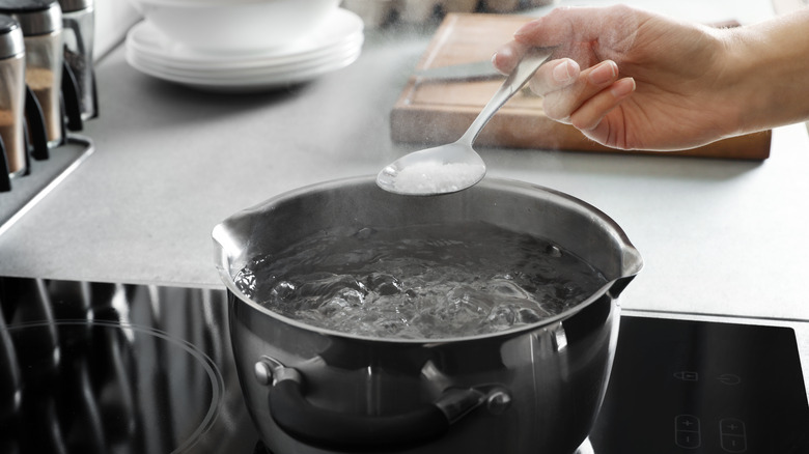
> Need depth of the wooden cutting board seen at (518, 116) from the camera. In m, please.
0.994 m.
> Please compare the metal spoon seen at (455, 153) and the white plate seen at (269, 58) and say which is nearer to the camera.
The metal spoon.
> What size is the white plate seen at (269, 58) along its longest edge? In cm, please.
19.3 cm.
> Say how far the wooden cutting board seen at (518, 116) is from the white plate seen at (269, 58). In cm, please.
21.0 cm.
